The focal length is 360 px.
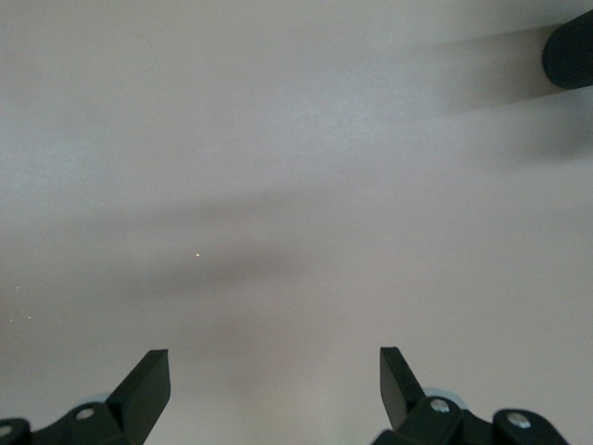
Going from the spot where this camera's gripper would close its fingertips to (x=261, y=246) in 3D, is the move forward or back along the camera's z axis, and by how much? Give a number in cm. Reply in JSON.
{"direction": "forward", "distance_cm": 42.2}

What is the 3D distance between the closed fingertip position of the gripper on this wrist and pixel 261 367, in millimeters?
504

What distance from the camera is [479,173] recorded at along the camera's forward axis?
1.840ft

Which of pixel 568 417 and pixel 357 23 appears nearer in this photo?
pixel 357 23

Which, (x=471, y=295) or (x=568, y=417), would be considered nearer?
(x=471, y=295)

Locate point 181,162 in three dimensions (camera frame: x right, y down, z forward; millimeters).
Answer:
(-185, -96, 561)

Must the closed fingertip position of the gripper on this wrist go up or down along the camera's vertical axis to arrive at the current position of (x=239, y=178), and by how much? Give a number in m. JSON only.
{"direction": "up", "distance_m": 0.131}

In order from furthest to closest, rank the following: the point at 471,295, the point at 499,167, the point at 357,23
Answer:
the point at 471,295, the point at 499,167, the point at 357,23

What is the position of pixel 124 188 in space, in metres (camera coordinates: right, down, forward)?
(-0.278, -0.056, 0.569)

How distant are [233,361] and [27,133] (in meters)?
0.495

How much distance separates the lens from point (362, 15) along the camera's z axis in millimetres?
519

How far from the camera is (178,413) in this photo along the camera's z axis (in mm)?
645

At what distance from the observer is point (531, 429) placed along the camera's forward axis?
0.300ft

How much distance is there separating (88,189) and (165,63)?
0.765 ft

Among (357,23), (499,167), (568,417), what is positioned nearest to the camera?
(357,23)

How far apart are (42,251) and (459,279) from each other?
0.694 metres

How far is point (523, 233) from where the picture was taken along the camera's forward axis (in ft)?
1.896

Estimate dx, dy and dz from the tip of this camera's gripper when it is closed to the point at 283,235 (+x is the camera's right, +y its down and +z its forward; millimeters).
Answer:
(-15, -40, 419)

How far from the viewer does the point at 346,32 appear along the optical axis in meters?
0.524

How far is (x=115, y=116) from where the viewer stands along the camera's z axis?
54.8 cm

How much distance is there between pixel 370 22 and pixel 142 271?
52.8cm

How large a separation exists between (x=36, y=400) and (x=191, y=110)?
1.927 feet

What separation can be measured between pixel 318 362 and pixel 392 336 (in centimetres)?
13.6

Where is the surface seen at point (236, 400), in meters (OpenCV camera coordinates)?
(-0.111, 0.316, 0.640)

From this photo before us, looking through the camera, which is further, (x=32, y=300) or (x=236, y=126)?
(x=32, y=300)

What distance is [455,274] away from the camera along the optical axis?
592 mm

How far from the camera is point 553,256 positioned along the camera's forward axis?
585mm
